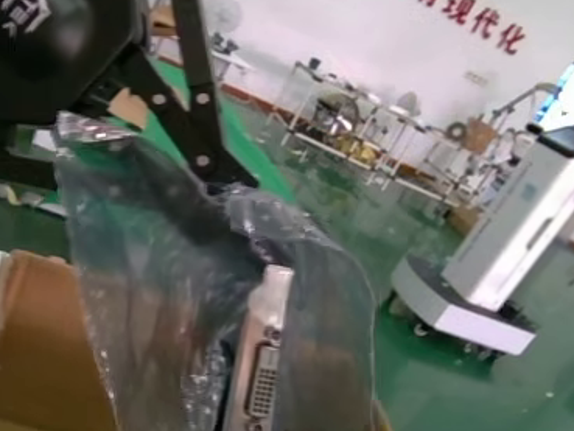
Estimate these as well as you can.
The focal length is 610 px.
- farther from camera (point <462, 217> vs point <490, 420>): Point <462, 217>
- point <559, 176> distance from lens: 2.97 meters
- viewer distance to point <403, 405>: 2.50 meters
- distance camera to point <260, 7>: 6.53 meters
- point <414, 327> range from camera: 3.30 meters
- 3D dist point <490, 420> to point <260, 7>: 5.00 meters
- depth reading for point <109, 87>: 0.22 meters
- Distance (point <109, 87>, point <559, 176>): 3.04 meters
